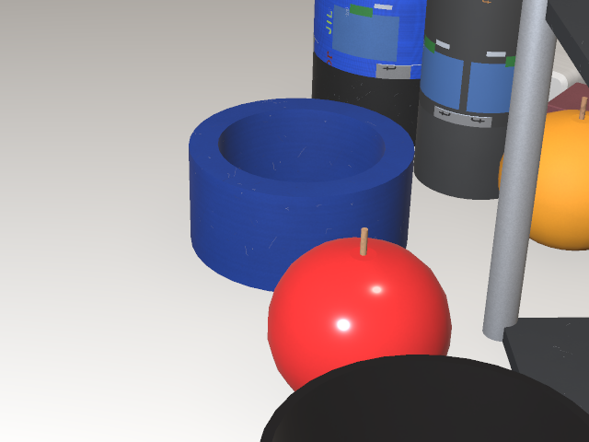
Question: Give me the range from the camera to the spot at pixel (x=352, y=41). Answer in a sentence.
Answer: Measured from the camera, the spot at pixel (x=352, y=41) is 627 mm away.

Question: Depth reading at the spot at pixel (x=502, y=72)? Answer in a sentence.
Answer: From the viewpoint of this photo, the spot at pixel (x=502, y=72) is 565 mm away.

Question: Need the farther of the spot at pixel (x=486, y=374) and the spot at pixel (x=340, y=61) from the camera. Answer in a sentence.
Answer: In this photo, of the spot at pixel (x=486, y=374) and the spot at pixel (x=340, y=61), the more distant one is the spot at pixel (x=340, y=61).

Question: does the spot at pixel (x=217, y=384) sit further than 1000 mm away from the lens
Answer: Nope

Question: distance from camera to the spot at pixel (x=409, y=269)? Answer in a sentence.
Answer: The estimated depth of the spot at pixel (x=409, y=269) from the camera is 427 mm.

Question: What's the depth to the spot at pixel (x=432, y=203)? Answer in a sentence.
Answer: The spot at pixel (x=432, y=203) lies at roughly 595 mm from the camera.

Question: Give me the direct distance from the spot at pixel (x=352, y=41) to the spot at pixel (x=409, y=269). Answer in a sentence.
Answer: The spot at pixel (x=409, y=269) lies at a distance from the spot at pixel (x=352, y=41) of about 229 mm.

